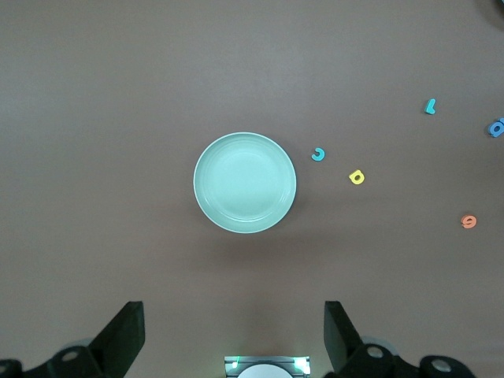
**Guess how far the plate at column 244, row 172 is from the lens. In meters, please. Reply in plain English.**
The range from the camera to the plate at column 244, row 172 is 0.600 m.

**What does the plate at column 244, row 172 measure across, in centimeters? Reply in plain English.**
From the image, the width of the plate at column 244, row 172 is estimated at 19.5 cm.

